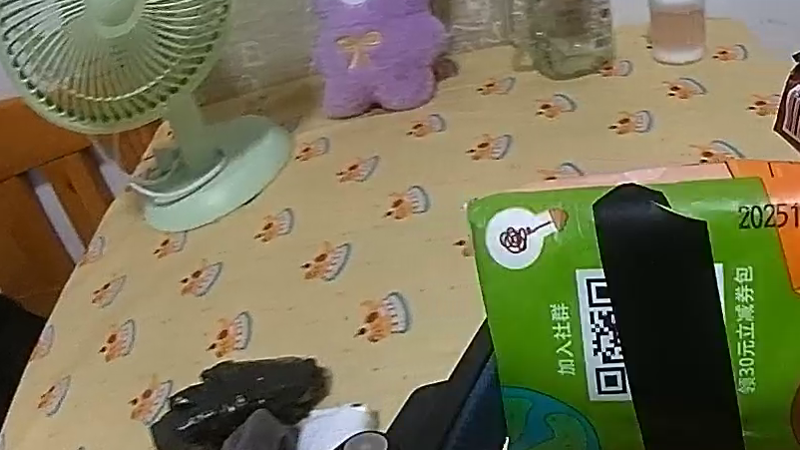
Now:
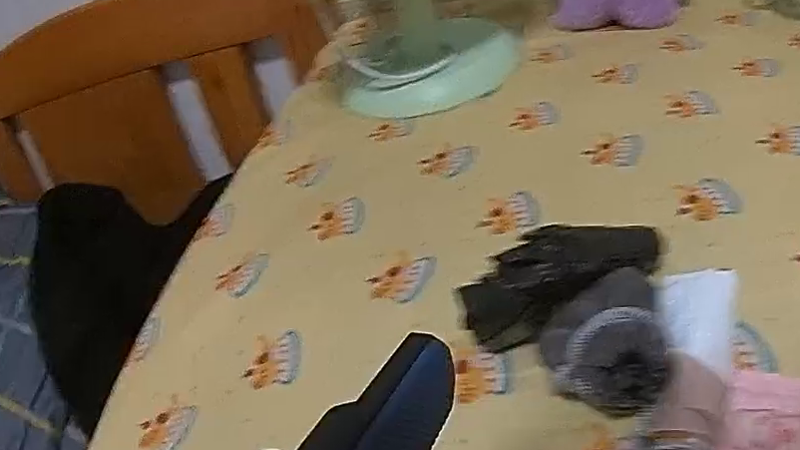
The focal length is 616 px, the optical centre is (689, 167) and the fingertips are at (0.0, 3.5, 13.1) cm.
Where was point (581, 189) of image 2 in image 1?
[289, 307]
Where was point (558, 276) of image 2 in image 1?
[209, 419]
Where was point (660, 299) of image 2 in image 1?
[299, 437]
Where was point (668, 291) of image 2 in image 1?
[304, 429]
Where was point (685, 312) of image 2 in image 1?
out of view
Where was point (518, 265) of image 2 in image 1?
[182, 408]
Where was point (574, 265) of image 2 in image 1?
[224, 408]
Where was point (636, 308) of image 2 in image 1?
out of view
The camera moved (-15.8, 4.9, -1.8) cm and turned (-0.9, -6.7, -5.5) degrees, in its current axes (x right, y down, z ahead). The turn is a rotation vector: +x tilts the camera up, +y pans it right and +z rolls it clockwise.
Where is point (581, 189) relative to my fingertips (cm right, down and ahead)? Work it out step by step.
In image 1: (289, 307)
Lens distortion: too large to triangulate
Estimated depth ≈ 37.4 cm
Right of the camera = (x - centre x) · depth / focal length = (581 - 689) · 37.4 / 616 = -6.6 cm
Down from the camera = (y - centre y) · depth / focal length = (189 - 167) · 37.4 / 616 = 1.3 cm
Offset = (right, down, depth) - fingertips = (-6.6, 1.3, 37.4) - (0.0, 3.5, 13.1) = (-6.6, -2.2, 24.3) cm
Would closing now pinch that exact spot? no
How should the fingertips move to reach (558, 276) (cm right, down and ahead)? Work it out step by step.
In image 1: (209, 419)
Lens distortion: too large to triangulate
Estimated depth ≈ 25.2 cm
Right of the camera ≈ -5.5 cm
Down from the camera ≈ 4.6 cm
Offset = (right, down, depth) - fingertips = (-5.5, 4.6, 25.2) - (0.0, 3.5, 13.1) = (-5.5, 1.1, 12.1) cm
Would closing now pinch that exact spot? no
